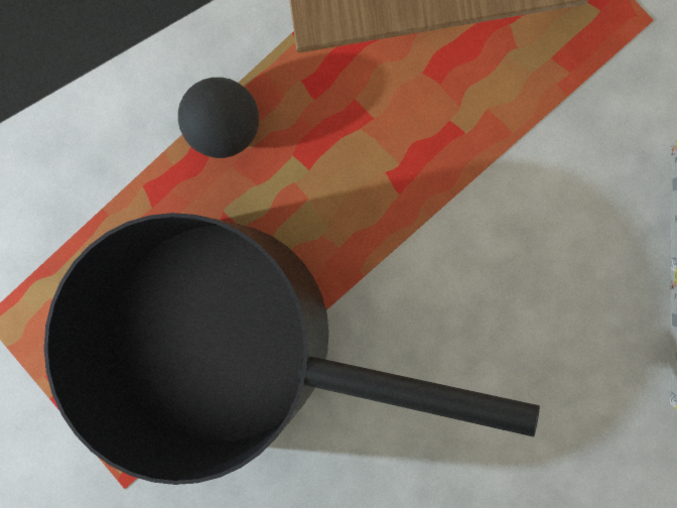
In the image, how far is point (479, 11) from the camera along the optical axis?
0.428m

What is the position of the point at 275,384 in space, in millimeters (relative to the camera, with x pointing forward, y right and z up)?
(709, -54, -113)

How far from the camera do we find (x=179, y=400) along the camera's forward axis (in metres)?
0.721

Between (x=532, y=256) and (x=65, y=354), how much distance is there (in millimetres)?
385

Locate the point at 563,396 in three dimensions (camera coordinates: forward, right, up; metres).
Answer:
(0.678, 0.189, -0.120)

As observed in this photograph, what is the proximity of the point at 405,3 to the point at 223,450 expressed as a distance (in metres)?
0.409

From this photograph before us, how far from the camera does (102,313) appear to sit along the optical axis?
703mm

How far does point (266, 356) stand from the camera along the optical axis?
710 millimetres

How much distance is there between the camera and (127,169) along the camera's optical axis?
2.404 feet

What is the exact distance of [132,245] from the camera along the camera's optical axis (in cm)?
67.5

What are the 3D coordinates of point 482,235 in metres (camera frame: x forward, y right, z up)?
(0.687, 0.122, 0.016)

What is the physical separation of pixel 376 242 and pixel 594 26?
0.843ft

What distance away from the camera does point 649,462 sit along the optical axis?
2.192ft

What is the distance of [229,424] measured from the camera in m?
0.715

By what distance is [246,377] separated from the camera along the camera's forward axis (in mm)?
712

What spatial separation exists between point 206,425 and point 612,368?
351 millimetres

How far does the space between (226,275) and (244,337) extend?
5.6 cm

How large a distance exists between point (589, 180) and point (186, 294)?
35.9cm
